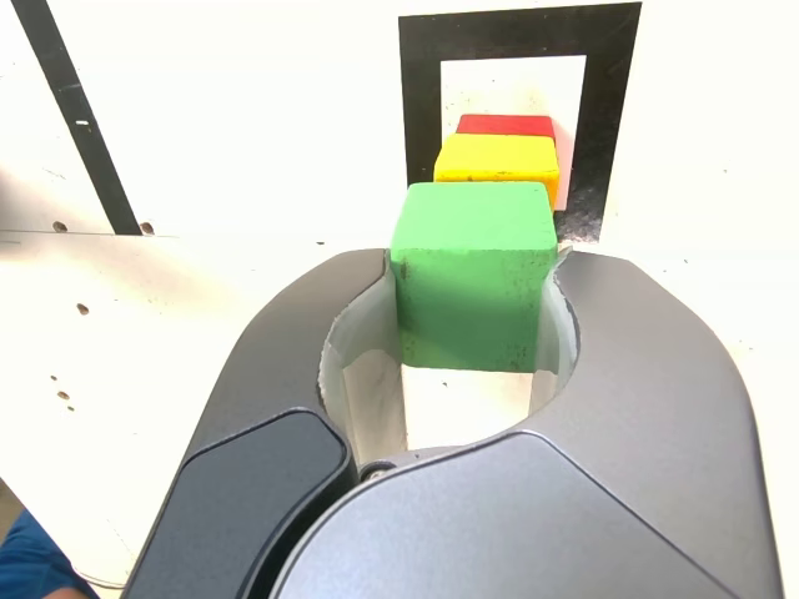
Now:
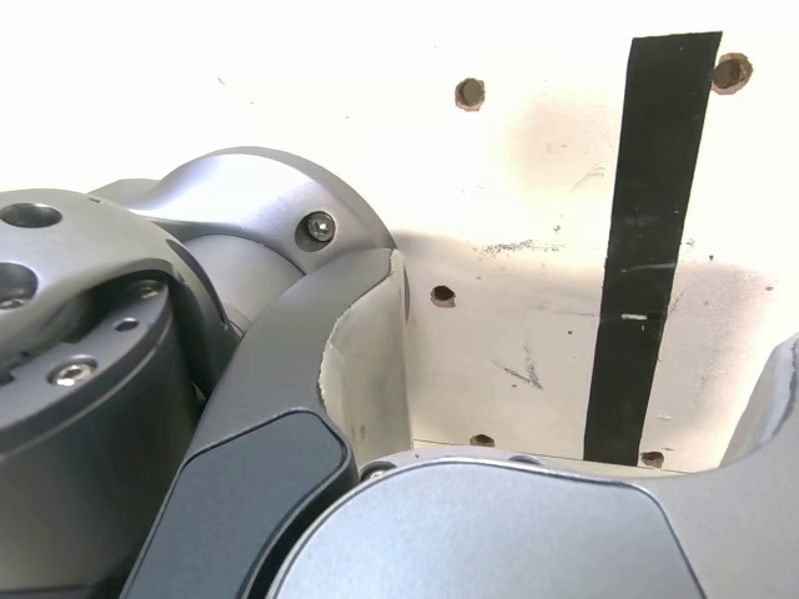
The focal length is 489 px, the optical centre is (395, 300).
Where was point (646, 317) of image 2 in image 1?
[87, 122]
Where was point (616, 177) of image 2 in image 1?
[20, 26]
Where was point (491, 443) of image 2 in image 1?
[65, 228]
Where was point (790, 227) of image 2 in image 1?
[115, 55]
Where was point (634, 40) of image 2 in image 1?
out of view
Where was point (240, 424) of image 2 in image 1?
on the gripper
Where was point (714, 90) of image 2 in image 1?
out of view
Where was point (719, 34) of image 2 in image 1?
out of view
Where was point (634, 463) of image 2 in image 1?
[141, 233]
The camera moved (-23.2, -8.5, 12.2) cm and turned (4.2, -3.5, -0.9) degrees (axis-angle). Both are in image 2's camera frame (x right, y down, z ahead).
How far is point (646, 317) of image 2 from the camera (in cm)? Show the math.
Same point in image 1: (87, 122)
Lens distortion: small
Corrected for the turn = (87, 122) rotated by (-4.2, 3.5, 0.9) degrees = (136, 163)
Parallax in x = 136 − 646 = -510 px
Pixels from centre = 136 − 395 = -259 px
Depth = (focal length × move right − pixels from centre × move ahead) / parallax = (489 × (-23.2) − (-259) × 12.2) / (-510) = (-11344.8 − (-3159.8)) / (-510) = -8185 / (-510) = 16.0 cm
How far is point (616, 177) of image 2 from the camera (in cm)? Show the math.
Same point in image 1: (20, 26)
Lens distortion: small
Corrected for the turn = (20, 26) rotated by (-4.2, 3.5, 0.9) degrees = (81, 76)
Parallax in x = 81 − 616 = -535 px
Pixels from centre = 81 − 395 = -314 px
Depth = (focal length × move right − pixels from centre × move ahead) / parallax = (489 × (-23.2) − (-314) × 12.2) / (-535) = (-11344.8 − (-3830.8)) / (-535) = -7514 / (-535) = 14.0 cm
